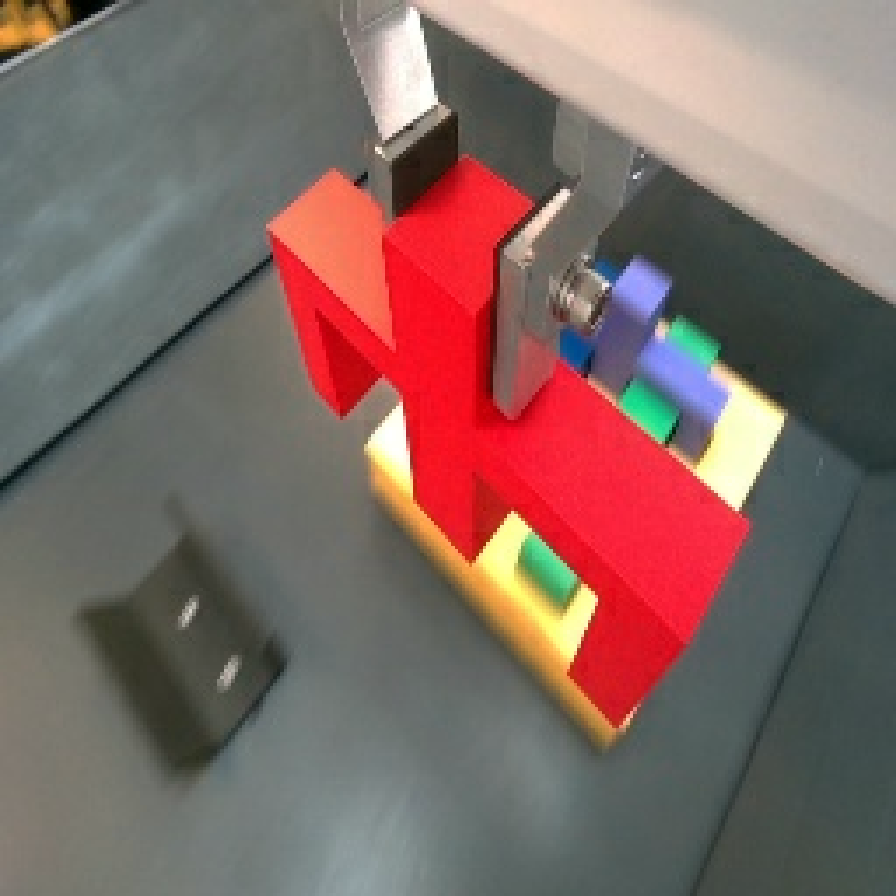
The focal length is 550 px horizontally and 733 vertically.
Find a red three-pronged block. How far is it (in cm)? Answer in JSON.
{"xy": [407, 302], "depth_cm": 14.4}
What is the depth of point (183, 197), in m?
0.524
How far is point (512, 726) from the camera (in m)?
0.380
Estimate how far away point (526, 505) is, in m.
0.152
